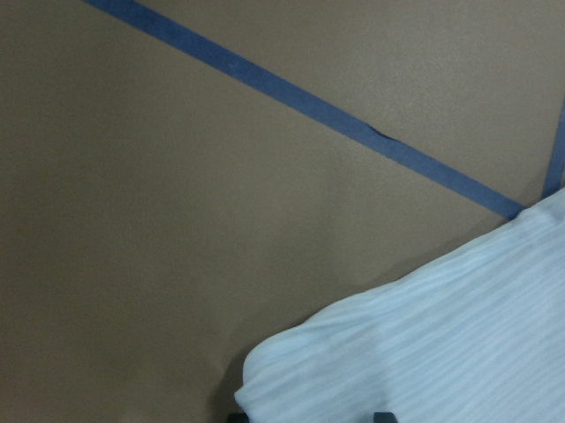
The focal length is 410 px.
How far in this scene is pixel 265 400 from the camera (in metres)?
0.148

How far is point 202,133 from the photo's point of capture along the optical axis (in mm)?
159

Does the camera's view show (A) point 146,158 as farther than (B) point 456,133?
No

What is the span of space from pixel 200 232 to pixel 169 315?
32mm

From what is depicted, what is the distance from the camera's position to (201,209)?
155mm

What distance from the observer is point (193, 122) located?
0.520 ft

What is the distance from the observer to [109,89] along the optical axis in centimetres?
15.1

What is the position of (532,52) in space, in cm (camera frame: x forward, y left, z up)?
(21.0, -12.8, 8.3)

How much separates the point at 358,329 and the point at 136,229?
9.3 centimetres

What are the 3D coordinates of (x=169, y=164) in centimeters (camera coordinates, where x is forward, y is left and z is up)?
(15.4, 4.3, 1.9)

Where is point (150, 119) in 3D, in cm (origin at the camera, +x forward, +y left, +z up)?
(15.4, 5.0, 3.6)

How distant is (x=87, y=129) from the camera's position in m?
0.148

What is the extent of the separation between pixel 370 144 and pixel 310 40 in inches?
2.04

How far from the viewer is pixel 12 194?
0.455 feet

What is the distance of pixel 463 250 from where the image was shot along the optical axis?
0.598ft

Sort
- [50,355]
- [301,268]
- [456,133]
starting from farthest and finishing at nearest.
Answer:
[456,133] > [301,268] > [50,355]

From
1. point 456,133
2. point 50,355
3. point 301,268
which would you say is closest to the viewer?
point 50,355

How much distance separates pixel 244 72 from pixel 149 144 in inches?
1.91

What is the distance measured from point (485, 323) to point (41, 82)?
0.201 metres

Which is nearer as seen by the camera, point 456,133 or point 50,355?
point 50,355

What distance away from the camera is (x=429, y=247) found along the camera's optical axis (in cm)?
18.0

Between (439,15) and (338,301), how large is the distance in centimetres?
14.5
